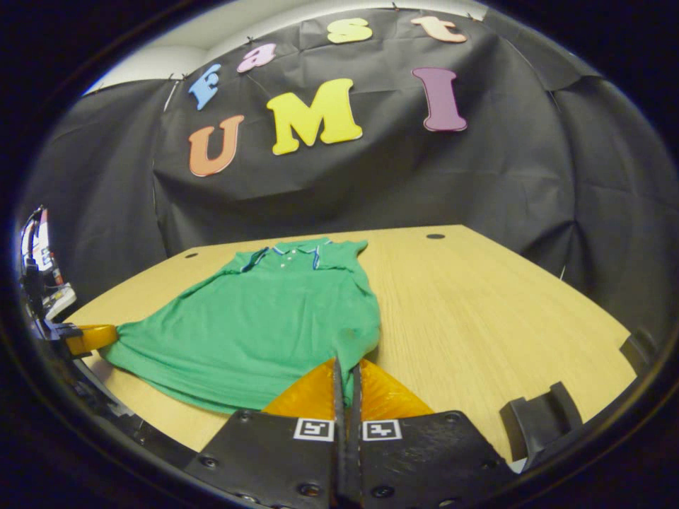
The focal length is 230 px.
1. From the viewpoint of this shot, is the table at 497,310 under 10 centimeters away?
Nope
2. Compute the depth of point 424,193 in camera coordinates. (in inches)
27.7 inches
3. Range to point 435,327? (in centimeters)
23.2 centimeters
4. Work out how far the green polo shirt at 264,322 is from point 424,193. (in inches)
26.2 inches
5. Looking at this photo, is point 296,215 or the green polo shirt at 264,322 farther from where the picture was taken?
Point 296,215
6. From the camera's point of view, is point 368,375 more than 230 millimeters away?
Nope
